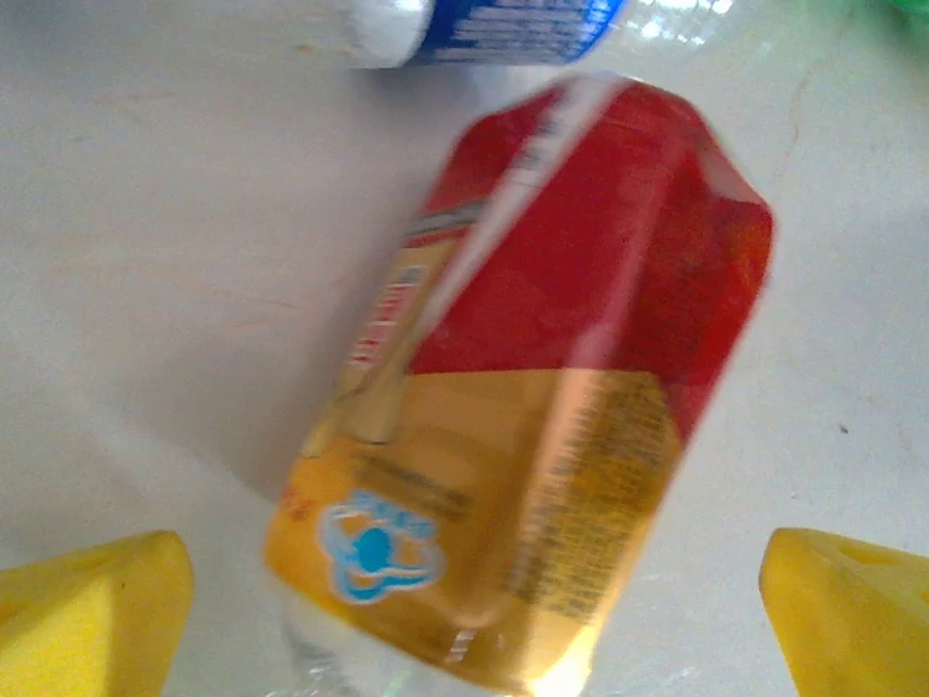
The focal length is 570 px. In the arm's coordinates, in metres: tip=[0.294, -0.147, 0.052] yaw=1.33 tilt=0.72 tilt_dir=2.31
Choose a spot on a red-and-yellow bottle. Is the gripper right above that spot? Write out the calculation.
Red-and-yellow bottle: pixel (537, 392)
Spot straight below the gripper: (474, 560)
Gap right in the image ≈ -0.001 m
Gap up in the image ≈ 0.026 m
Image right, in the arm's axes = (cos(yaw), sin(yaw)) = (cos(1.33), sin(1.33)) = (0.238, 0.971)
Image up, in the arm's axes = (-sin(yaw), cos(yaw)) = (-0.971, 0.238)
Move = gap right × image right + gap up × image up = -0.001 × (0.238, 0.971) + 0.026 × (-0.971, 0.238) = (-0.025, 0.005) m
New position = tip + move = (0.294, -0.147) + (-0.025, 0.005) = (0.269, -0.142) m
Distance to move = √((-0.025)² + 0.005²) = 0.025 m
Lined up (within 0.02 m)? 0.025 ≥ 0.02, so no
